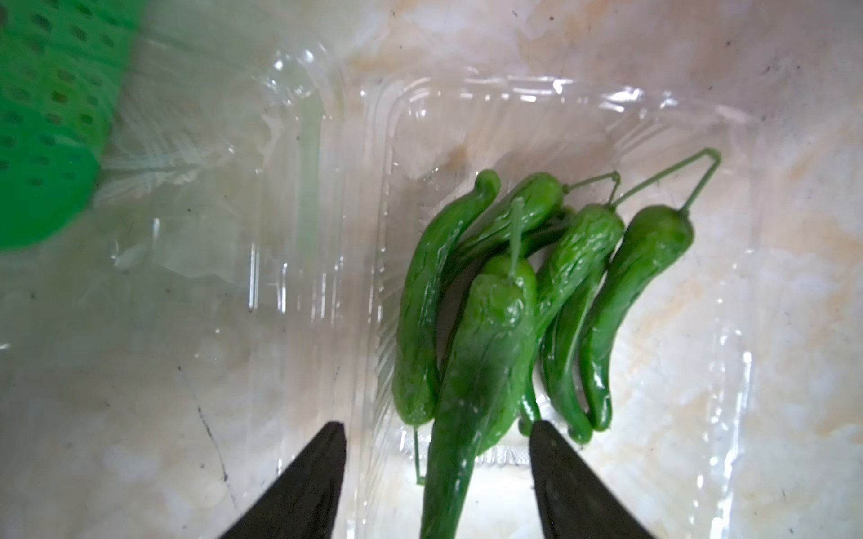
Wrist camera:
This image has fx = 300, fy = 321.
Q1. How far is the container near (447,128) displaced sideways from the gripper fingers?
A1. 7 mm right

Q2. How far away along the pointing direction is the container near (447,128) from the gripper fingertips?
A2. 95 mm

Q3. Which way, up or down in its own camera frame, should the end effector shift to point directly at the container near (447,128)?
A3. Up

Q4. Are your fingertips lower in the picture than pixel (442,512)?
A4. No

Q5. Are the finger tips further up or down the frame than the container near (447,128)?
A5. Down

